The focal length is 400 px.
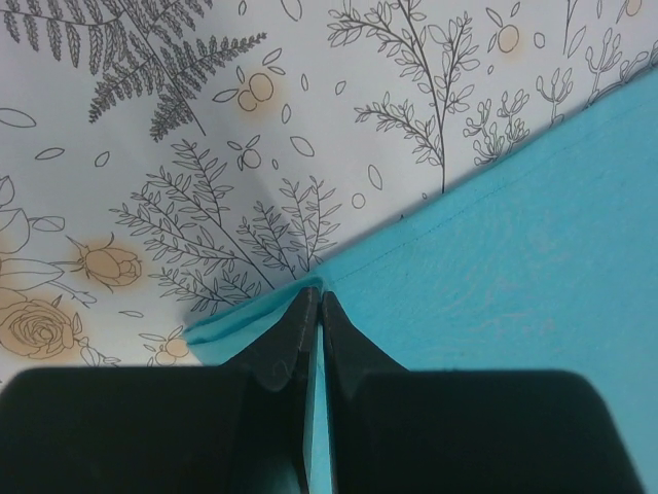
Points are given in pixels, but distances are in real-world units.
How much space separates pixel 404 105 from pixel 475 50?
0.03m

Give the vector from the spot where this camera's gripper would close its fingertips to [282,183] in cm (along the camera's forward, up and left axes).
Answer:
(0.1, 4.3, 1.3)

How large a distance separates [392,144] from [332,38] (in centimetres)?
4.4

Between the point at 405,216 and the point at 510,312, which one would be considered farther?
the point at 510,312

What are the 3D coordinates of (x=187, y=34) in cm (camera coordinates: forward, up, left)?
(12.3, 6.7, 4.1)

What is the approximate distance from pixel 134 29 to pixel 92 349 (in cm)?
11.9

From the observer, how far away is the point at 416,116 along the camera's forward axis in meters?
0.15

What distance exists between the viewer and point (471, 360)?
216 mm

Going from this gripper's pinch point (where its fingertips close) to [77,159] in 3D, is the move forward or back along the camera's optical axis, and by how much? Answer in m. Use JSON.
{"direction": "back", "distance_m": 0.019}

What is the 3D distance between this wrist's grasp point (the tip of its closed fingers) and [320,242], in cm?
2.7

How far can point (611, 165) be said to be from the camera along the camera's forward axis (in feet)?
0.60

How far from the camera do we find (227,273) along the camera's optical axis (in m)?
0.16

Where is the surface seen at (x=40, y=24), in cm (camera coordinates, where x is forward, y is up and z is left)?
(11.3, 6.4, 8.0)

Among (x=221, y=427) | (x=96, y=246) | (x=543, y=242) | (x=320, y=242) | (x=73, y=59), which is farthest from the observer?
(x=543, y=242)

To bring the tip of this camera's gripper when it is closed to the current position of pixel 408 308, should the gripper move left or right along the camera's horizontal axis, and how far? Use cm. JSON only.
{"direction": "right", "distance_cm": 4.3}

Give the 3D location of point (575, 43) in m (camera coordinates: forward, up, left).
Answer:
(0.156, 0.081, -0.099)

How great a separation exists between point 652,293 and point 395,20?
218 mm

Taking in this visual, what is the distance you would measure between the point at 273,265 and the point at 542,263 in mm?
133

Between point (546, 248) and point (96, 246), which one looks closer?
point (96, 246)

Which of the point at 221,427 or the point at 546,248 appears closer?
the point at 221,427

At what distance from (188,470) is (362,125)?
0.451ft

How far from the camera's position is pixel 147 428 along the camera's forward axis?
0.03m

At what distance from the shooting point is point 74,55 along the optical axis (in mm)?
118

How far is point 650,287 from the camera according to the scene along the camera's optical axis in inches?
8.98

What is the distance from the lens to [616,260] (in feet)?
0.69

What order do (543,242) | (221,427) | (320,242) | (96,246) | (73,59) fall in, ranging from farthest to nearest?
1. (543,242)
2. (320,242)
3. (96,246)
4. (73,59)
5. (221,427)

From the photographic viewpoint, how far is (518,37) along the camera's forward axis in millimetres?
149
